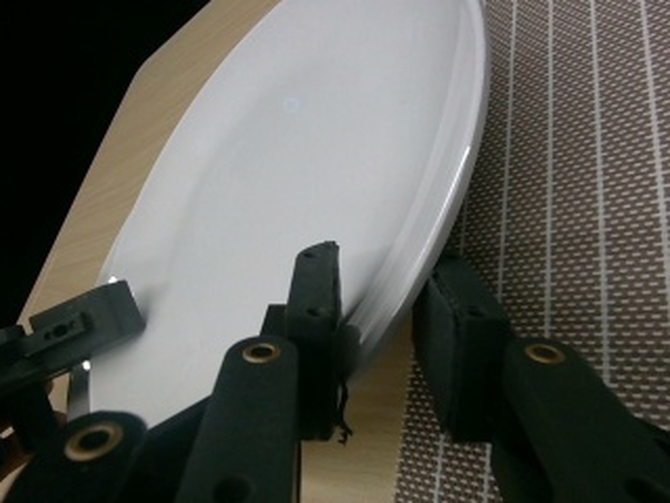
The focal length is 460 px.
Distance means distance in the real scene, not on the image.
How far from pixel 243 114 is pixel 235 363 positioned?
0.189 metres

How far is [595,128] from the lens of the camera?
0.409 ft

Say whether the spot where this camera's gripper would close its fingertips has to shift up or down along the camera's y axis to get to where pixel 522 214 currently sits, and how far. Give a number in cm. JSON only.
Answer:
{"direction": "up", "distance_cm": 1.9}

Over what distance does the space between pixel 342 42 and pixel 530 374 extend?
0.165 meters

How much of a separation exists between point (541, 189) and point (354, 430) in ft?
0.293

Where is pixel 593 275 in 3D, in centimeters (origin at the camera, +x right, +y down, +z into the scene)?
(6.2, 0.6, 10.9)

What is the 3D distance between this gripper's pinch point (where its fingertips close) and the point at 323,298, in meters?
0.035

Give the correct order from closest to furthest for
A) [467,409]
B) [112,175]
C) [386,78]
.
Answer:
[467,409], [386,78], [112,175]

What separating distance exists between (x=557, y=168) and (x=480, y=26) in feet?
0.166

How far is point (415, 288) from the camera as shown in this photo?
0.086 m

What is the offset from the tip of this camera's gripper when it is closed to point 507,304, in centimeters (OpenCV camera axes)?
(3.7, 0.6, 0.8)

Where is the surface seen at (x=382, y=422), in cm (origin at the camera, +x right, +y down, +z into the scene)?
(1.4, 5.0, 13.2)

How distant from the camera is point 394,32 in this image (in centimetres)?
16.4

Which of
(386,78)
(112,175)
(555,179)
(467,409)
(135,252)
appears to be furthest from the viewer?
(112,175)

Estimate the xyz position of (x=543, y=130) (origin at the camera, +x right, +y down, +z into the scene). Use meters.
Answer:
(0.062, -0.036, 0.136)

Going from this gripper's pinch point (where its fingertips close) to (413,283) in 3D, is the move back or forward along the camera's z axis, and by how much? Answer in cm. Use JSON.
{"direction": "back", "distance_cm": 2.7}

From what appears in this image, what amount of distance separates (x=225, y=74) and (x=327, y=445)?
0.191 metres

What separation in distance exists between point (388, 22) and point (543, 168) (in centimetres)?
8.2

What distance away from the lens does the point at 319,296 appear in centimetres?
8.0

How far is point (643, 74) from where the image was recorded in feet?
0.399

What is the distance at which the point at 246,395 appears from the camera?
0.200 feet

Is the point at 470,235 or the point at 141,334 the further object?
the point at 141,334

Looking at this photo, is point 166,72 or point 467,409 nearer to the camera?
point 467,409

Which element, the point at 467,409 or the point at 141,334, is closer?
the point at 467,409

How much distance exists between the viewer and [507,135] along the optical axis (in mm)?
144

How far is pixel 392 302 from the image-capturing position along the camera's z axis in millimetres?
87

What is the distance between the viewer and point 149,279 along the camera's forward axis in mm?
214
